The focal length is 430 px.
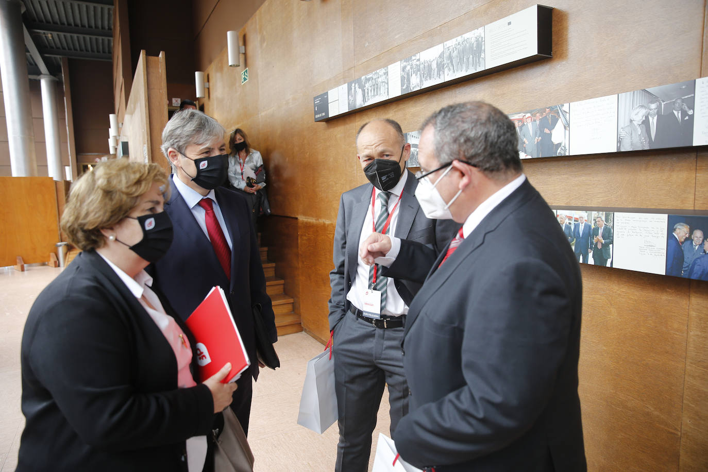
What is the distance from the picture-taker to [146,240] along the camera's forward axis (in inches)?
44.8

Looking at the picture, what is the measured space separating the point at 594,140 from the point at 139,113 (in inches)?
139

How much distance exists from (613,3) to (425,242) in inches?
47.8

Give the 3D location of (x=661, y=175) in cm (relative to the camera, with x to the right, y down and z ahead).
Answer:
(118, -23, 164)

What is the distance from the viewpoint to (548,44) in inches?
77.6

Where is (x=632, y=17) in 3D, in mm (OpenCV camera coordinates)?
(1079, -848, 1661)

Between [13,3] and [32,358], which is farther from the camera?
[13,3]

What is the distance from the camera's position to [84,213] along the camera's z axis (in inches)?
41.9

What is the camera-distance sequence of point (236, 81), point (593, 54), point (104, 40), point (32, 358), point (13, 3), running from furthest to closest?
point (104, 40) → point (13, 3) → point (236, 81) → point (593, 54) → point (32, 358)

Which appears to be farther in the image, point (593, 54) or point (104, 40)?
point (104, 40)

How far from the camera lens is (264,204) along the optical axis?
17.6 ft

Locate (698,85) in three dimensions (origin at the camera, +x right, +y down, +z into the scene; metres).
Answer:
(1.16, -0.51, 1.45)

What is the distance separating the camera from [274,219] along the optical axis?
5586 millimetres

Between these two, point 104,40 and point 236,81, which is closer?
point 236,81

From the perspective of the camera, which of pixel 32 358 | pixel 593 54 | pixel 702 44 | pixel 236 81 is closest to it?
pixel 32 358

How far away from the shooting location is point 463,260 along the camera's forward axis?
3.25 ft

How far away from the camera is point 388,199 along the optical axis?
1.92 metres

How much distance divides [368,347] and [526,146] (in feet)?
4.04

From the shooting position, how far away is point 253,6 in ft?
19.0

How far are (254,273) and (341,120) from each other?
7.07 feet

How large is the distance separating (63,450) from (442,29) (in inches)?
105

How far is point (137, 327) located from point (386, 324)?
3.22 ft

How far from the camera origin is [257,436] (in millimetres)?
2811
